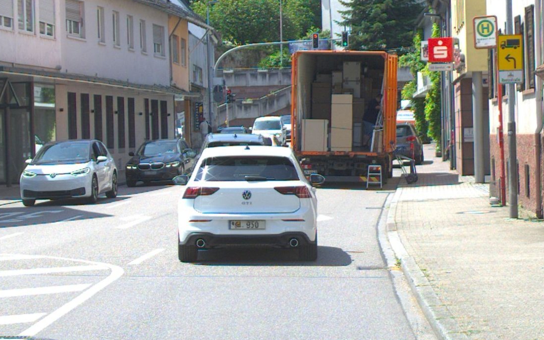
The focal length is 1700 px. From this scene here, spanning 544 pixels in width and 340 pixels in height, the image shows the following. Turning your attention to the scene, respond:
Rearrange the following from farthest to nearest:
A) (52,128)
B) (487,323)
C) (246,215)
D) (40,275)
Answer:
1. (52,128)
2. (246,215)
3. (40,275)
4. (487,323)

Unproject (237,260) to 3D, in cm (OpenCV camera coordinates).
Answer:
(-44, 113, 2135)

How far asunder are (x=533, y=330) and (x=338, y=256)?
952 cm

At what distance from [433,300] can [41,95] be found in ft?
138

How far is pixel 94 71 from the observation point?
59.6 m

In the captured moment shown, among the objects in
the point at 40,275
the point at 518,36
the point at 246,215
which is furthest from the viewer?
the point at 518,36

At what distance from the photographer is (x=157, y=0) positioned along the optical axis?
2682 inches

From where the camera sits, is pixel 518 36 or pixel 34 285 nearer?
pixel 34 285

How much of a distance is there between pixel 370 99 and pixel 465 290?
36354mm

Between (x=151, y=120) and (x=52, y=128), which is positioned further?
(x=151, y=120)

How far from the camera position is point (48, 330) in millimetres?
13653

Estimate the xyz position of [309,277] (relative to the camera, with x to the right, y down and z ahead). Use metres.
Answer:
(0.42, 1.20, 19.08)

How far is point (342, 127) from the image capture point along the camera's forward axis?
4852 cm

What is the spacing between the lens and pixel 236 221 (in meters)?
20.3

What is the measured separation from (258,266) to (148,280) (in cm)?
236

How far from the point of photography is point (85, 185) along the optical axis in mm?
40896

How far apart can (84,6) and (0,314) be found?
45.0m

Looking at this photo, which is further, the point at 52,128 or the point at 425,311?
the point at 52,128

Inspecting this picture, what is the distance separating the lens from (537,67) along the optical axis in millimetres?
28574

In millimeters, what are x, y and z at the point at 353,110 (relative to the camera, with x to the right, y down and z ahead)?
(2319, -1676, 48434)

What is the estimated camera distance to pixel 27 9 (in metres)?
51.0

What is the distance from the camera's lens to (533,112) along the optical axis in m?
32.7

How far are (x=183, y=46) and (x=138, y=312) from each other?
61033mm
